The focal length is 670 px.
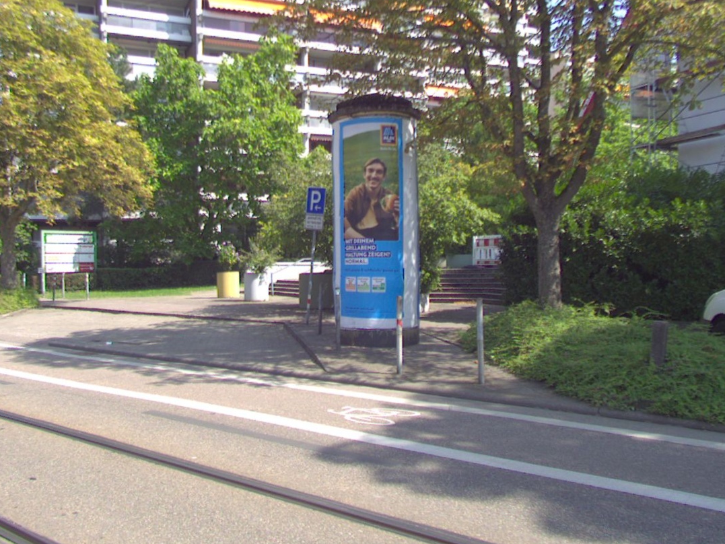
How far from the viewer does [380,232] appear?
1139cm

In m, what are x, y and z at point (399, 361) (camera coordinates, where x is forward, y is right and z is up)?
(10.03, 0.53, -1.29)

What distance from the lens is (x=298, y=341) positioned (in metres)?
13.2

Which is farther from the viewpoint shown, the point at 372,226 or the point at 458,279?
the point at 458,279

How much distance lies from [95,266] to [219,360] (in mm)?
29726

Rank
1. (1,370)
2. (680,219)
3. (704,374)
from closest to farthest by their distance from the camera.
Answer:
(704,374) < (1,370) < (680,219)

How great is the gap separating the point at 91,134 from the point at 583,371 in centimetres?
1757

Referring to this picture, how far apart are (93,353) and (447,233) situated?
30.7 ft

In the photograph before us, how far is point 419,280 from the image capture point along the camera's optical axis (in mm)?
11777

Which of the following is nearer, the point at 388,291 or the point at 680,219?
the point at 388,291

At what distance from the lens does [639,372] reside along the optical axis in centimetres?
733

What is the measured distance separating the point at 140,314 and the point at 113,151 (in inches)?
213

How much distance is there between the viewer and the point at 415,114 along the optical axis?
1182 centimetres

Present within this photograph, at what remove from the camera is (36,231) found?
35292 mm

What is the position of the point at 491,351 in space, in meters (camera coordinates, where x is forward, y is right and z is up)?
(10.24, 1.90, -1.14)

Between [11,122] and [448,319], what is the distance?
506 inches

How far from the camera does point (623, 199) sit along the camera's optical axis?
15079mm

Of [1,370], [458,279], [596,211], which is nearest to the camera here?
[1,370]

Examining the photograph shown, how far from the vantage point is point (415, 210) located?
1169 centimetres

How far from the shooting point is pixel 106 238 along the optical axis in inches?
1550

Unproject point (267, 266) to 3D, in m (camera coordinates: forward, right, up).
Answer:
(23.56, -3.39, 0.19)

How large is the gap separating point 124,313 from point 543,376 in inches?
582

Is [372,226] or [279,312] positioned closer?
[372,226]
